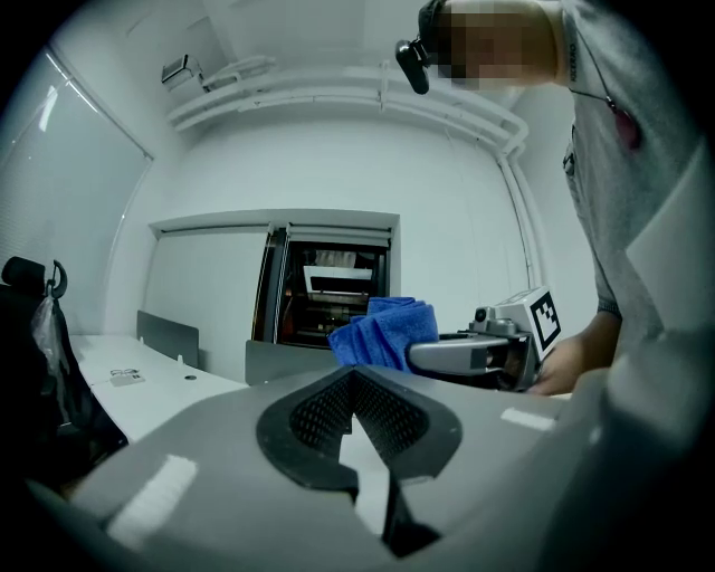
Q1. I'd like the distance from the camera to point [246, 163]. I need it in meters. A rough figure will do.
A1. 1.00 m.

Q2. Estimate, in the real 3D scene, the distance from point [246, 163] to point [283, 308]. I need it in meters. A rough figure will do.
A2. 1.15 m.

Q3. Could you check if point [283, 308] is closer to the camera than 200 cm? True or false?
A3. True.

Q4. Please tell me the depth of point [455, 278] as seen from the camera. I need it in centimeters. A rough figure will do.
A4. 90 cm.

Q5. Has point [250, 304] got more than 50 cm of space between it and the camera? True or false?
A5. True.

